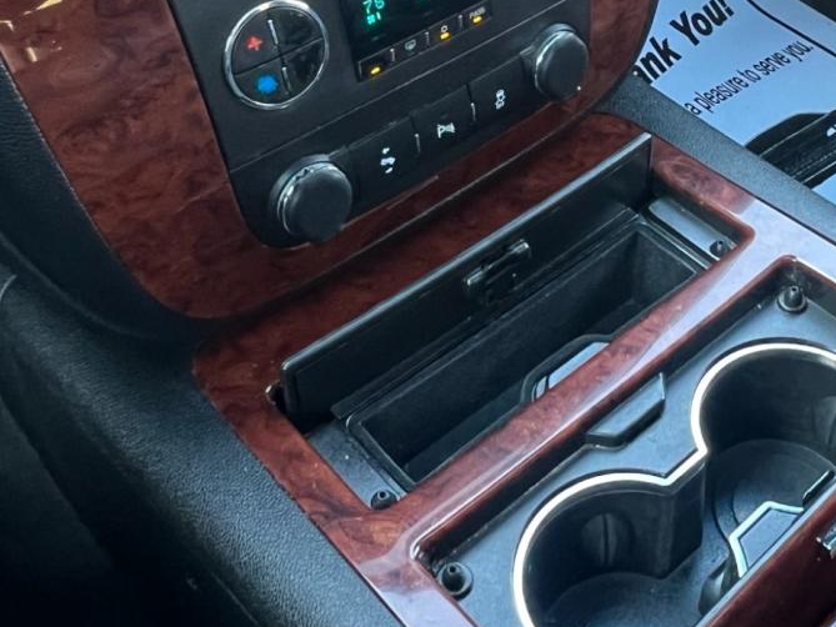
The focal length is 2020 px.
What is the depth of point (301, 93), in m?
0.87
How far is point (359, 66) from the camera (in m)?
0.89
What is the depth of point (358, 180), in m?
0.91
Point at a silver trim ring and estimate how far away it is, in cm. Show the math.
Pixel: (278, 58)
Edges: (240, 100), (305, 4)
Span in pixels = sqrt((305 - 240)^2 + (100 - 4)^2) = 116 px
Physical span: about 4.9 cm
Depth = focal length * physical span / span in pixels = 2020 * 4.9 / 116 = 85.3 cm
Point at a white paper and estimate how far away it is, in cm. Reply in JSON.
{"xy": [784, 70], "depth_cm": 170.2}
